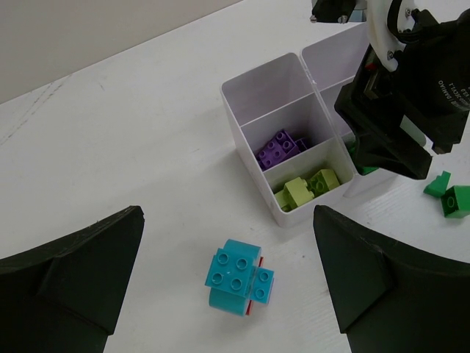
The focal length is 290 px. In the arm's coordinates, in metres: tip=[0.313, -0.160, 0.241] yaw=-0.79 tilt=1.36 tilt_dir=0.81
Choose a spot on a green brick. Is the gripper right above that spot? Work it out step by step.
Green brick: pixel (456, 200)
Going straight down, the gripper lands at: (243, 253)
Error right in the image ≈ 0.243 m
Error up in the image ≈ 0.077 m
Image right, in the arm's axes = (cos(yaw), sin(yaw)) = (cos(-0.79), sin(-0.79)) = (0.704, -0.710)
Image up, in the arm's axes = (-sin(yaw), cos(yaw)) = (0.710, 0.704)
Move = error right × image right + error up × image up = 0.243 × (0.704, -0.710) + 0.077 × (0.710, 0.704) = (0.226, -0.118) m
New position = tip + move = (0.313, -0.160) + (0.226, -0.118) = (0.539, -0.278) m
Distance to move = √(0.226² + (-0.118)²) = 0.255 m
Lined up (within 0.02 m)? 0.255 ≥ 0.02, so no
